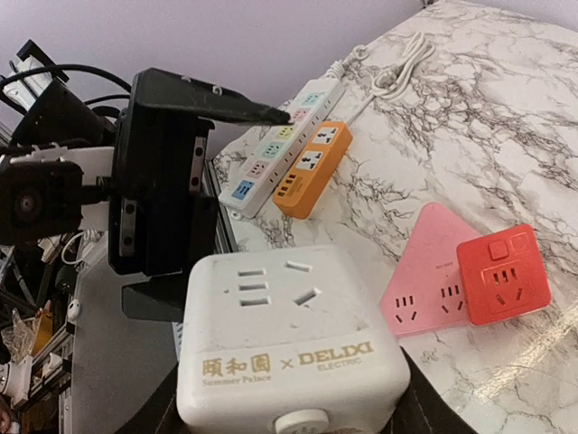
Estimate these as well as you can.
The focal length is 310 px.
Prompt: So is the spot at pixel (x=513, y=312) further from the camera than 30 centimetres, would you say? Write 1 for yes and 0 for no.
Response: 0

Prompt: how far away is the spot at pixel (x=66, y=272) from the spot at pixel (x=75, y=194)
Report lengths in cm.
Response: Around 84.2 centimetres.

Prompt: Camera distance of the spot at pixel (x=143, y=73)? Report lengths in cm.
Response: About 13.8 centimetres.

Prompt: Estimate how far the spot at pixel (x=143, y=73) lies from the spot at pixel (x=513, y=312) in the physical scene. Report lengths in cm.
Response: Somewhere around 25.8 centimetres.

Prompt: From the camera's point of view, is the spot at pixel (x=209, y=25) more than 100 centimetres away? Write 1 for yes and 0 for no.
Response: 0

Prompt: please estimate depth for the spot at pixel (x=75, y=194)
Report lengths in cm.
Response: Its depth is about 12.6 centimetres.

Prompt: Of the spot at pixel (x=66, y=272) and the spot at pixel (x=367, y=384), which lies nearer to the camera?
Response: The spot at pixel (x=367, y=384) is nearer the lens.

